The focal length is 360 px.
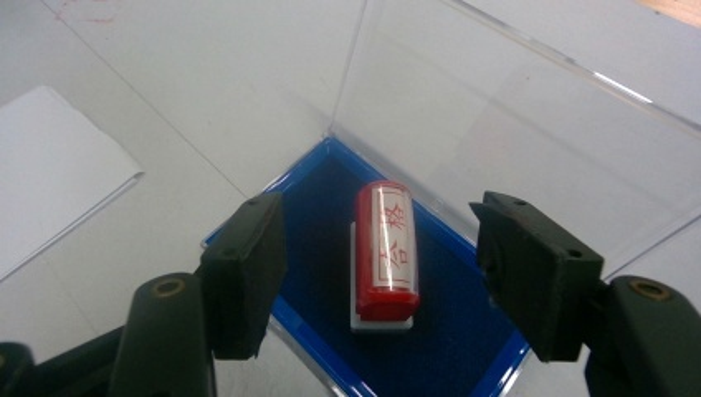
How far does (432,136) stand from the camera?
8.26 inches

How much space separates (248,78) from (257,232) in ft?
0.591

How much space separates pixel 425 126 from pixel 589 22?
15.7 centimetres

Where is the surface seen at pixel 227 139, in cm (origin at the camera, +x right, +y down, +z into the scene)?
(-7.2, -3.4, 21.0)

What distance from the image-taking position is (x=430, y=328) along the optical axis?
14.9 cm

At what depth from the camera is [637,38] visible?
0.248 meters

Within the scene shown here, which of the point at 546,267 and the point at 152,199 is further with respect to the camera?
the point at 152,199

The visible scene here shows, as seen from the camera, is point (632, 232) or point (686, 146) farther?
point (686, 146)

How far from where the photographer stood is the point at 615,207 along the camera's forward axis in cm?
18.9

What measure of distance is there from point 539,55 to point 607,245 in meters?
0.134

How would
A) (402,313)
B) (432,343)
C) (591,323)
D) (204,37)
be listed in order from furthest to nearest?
(204,37) → (432,343) → (402,313) → (591,323)

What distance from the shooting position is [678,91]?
22.5cm

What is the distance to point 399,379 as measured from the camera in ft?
0.460

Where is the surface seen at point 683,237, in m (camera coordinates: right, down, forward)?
(0.171, 0.020, 0.182)

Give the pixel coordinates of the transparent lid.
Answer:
(511,106)

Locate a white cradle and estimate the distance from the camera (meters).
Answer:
[381,321], 0.132 meters

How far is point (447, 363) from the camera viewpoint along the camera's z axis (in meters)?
0.143

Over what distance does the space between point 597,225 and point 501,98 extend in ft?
0.301

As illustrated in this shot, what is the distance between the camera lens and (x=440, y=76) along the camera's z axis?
23.1cm
